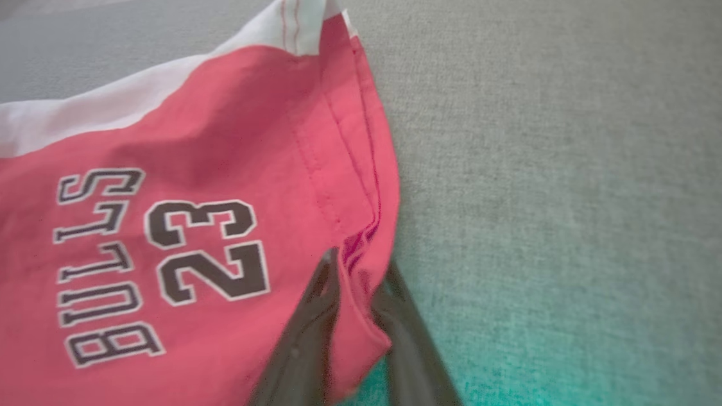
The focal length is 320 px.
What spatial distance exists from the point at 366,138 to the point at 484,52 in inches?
3.13

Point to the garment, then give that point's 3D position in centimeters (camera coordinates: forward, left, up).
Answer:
(197, 167), at (10.4, 5.4, 1.2)

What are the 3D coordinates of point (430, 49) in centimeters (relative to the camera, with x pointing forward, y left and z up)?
(15.7, -3.3, 7.3)

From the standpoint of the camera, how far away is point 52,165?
0.10 metres

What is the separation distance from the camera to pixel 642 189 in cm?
10.2

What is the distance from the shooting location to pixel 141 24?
0.761 feet

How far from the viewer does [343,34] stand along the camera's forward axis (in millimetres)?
136

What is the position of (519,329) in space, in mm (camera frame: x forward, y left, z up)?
(85, -44, -35)

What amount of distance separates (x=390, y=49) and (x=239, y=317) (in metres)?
0.14

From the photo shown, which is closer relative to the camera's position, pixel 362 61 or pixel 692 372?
pixel 692 372

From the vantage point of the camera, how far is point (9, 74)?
227 millimetres

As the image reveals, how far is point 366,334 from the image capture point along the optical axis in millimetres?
69

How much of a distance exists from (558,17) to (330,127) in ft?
0.43

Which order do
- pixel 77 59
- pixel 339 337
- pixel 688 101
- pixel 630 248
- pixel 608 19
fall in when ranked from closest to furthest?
1. pixel 339 337
2. pixel 630 248
3. pixel 688 101
4. pixel 608 19
5. pixel 77 59

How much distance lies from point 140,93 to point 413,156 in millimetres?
118

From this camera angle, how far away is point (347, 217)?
0.332 feet

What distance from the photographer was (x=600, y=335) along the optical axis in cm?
8.1

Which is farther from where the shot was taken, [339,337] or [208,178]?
[208,178]
